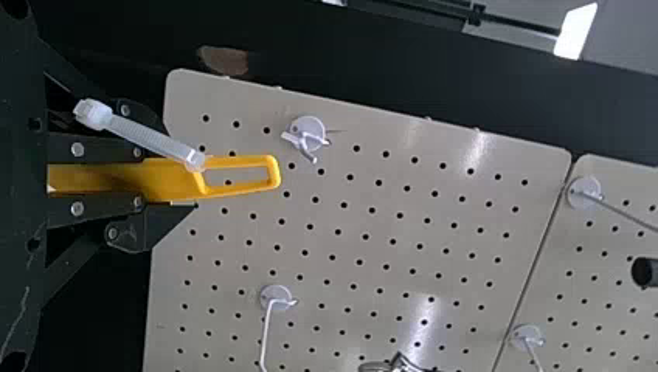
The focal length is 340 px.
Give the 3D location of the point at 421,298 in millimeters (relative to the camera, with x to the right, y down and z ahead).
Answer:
(100, 124, 365)

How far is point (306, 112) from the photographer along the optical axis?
12.43 inches

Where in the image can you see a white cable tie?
(146,140)

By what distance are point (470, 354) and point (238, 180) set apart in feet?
1.073

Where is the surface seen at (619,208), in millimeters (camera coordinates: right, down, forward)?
(302, 25, 346)

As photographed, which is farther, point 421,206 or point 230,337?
point 230,337

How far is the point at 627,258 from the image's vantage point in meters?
0.363

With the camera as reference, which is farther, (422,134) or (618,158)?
(618,158)

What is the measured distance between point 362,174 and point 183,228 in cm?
19.0

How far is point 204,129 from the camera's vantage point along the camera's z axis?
31.7 centimetres

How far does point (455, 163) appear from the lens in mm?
330

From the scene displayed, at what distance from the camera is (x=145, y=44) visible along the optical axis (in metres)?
0.329

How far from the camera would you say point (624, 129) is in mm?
354

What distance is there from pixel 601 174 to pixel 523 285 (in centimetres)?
14.0

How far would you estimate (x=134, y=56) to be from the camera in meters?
0.331

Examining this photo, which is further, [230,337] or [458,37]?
[230,337]

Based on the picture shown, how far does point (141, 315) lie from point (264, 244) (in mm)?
187

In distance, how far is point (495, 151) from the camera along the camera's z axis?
328mm
